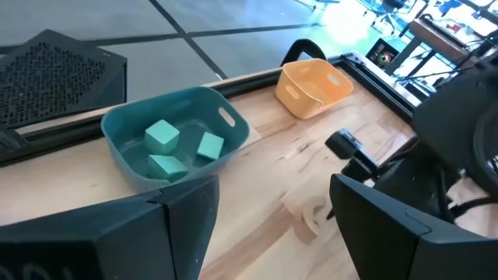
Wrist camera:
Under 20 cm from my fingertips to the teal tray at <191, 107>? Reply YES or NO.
NO
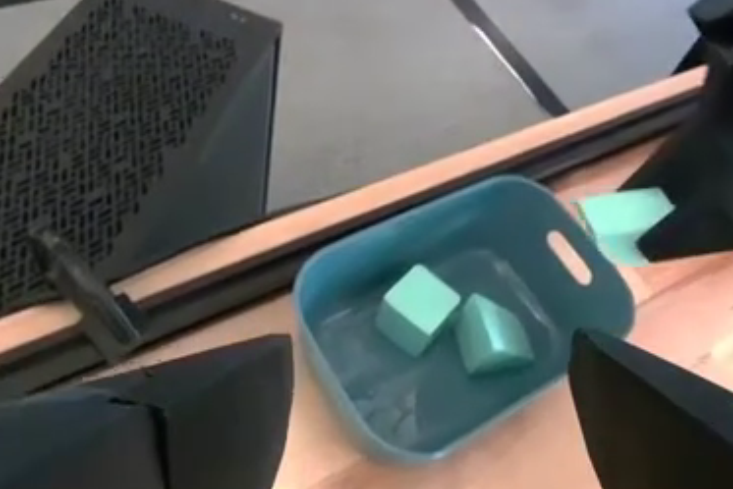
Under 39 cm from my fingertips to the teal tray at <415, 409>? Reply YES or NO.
YES
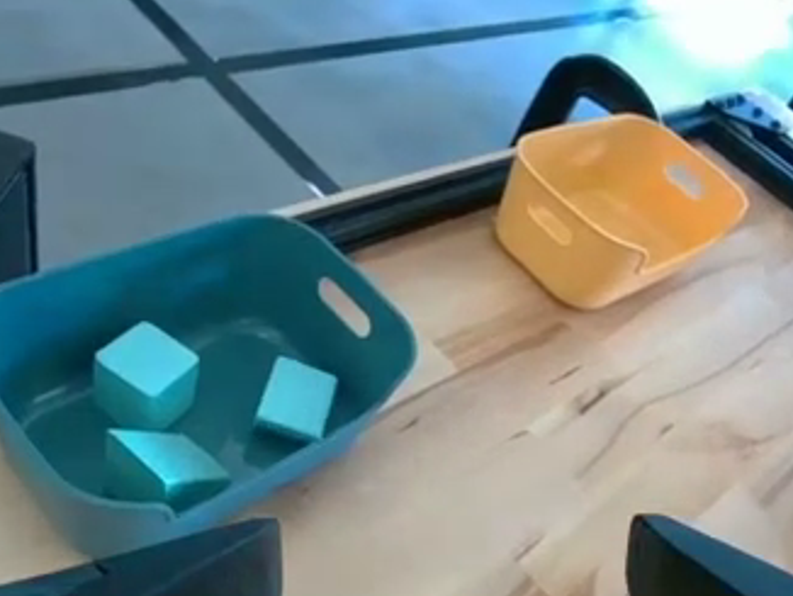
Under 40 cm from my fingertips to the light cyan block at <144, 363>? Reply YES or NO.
YES
